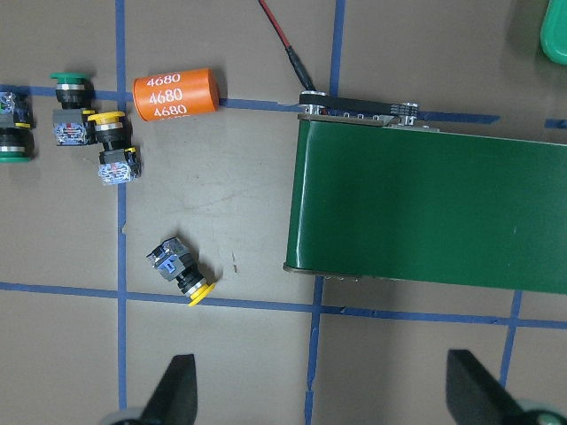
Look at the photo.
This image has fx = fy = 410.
tool tip to the orange cylinder at (172, 95)	342 mm.
